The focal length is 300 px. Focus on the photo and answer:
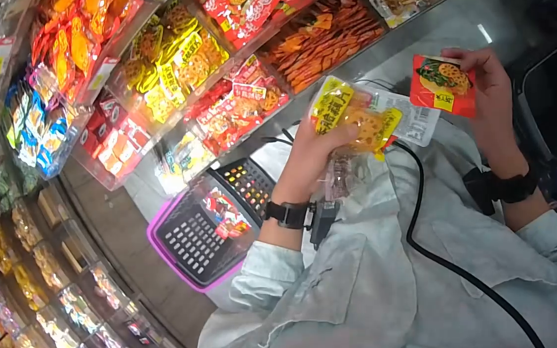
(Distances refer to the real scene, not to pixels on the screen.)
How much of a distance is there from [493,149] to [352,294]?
0.826 feet

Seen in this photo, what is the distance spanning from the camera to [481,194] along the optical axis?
345mm

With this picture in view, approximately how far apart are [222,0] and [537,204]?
2.189 feet

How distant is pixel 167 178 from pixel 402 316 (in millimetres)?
949

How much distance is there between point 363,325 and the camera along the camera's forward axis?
0.741 feet

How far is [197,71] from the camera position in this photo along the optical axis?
2.173 feet

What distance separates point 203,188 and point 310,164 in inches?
54.66

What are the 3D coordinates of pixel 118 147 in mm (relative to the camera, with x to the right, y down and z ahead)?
(-493, -72, 834)

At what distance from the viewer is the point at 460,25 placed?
1.057m

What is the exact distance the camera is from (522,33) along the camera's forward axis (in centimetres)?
93.3

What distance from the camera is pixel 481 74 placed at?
11.90 inches

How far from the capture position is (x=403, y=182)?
0.414 metres

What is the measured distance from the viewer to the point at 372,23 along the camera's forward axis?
0.667 metres

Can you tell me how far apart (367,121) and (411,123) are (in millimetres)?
61

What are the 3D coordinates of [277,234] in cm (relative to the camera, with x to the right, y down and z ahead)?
(-0.4, 8.5, 42.3)

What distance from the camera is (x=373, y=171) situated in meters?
0.460

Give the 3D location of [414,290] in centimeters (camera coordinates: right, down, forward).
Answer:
(11.5, 10.5, 23.4)

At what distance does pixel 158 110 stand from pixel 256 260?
51.2cm
